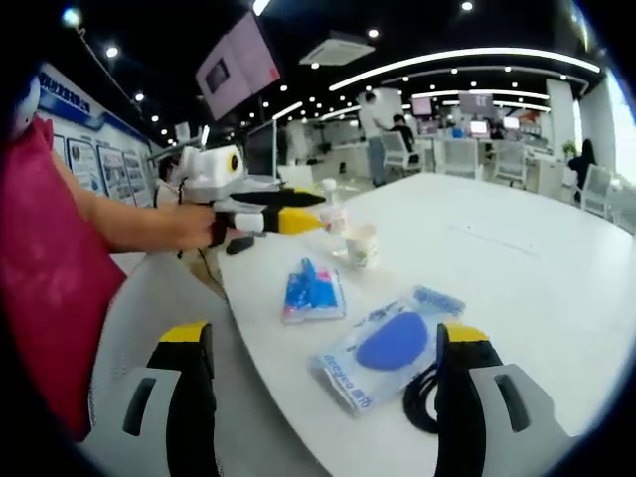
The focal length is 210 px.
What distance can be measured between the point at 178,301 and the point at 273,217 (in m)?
0.23

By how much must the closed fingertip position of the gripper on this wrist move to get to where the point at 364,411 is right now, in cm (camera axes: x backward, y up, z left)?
(-4.8, -14.9, -3.7)

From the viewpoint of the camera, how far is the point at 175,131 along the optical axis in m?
3.41

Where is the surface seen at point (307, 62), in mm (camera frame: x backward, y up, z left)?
(-2707, 2957, 251)

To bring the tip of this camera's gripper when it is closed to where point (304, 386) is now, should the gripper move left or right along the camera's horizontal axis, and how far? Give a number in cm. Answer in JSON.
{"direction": "left", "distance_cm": 3.4}

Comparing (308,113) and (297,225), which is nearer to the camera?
(297,225)

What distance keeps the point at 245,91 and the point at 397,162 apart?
8.677 ft

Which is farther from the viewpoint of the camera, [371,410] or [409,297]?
[409,297]

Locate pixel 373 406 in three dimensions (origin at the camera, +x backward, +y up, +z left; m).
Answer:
(-0.178, -0.200, -0.059)

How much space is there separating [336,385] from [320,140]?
560.2 cm

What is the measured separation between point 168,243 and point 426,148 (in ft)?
12.87

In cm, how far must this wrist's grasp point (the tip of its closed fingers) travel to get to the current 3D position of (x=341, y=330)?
19.9

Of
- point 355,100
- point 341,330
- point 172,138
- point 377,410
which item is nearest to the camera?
point 377,410

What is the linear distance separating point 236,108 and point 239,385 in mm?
970

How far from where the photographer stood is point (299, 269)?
0.48 meters

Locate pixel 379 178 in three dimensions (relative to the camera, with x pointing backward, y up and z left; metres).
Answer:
(-3.896, 1.096, -1.105)

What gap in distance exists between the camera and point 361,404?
175 mm

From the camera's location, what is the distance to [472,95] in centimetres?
201.1

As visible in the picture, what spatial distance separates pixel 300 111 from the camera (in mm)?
4887

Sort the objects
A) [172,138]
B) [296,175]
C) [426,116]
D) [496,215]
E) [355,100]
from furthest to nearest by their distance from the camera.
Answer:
[355,100]
[172,138]
[426,116]
[296,175]
[496,215]

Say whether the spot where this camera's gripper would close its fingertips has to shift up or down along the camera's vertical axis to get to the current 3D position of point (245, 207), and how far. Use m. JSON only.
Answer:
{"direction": "up", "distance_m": 0.089}

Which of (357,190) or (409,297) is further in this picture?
(357,190)

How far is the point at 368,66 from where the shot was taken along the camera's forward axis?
11.459 feet

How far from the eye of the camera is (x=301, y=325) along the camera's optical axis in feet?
1.07

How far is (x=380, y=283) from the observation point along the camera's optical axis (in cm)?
38.3

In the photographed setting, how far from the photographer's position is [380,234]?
0.56 m

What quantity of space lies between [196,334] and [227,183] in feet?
0.66
